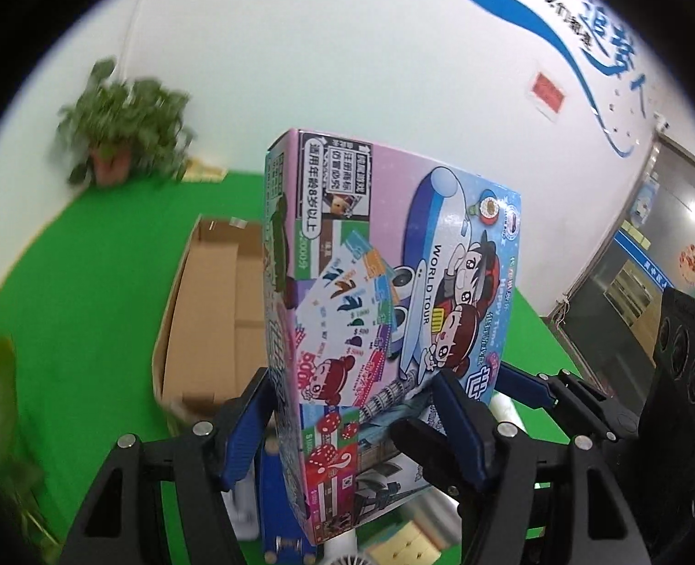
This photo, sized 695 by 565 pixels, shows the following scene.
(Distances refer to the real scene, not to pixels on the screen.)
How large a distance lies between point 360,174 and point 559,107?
1.517 metres

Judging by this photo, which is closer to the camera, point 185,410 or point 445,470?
point 445,470

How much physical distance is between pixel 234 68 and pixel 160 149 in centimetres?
33.1

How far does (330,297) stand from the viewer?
0.258 feet

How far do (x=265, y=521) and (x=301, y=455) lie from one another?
205 mm

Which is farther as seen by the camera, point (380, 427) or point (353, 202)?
point (380, 427)

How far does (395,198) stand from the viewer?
3.28 inches

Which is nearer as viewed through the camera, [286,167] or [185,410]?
[286,167]

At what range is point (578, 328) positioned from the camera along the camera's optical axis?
1.886m

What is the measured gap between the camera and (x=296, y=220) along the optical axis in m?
0.070

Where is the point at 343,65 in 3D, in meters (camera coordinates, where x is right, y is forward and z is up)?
(-0.015, 0.702, 0.692)

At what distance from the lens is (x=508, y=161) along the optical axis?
1041mm

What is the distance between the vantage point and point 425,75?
0.758m

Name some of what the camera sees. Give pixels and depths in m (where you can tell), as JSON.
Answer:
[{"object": "colourful board game box", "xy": [389, 291], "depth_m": 0.088}, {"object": "potted plant", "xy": [122, 125]}, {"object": "green table", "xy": [77, 272]}, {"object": "pale yellow block", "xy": [398, 546]}]

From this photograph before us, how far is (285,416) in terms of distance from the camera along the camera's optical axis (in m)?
0.090

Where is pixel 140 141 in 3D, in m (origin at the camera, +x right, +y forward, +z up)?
(-0.570, 0.548, 0.395)

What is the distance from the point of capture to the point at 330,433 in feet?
0.284

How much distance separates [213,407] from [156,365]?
7.1 centimetres
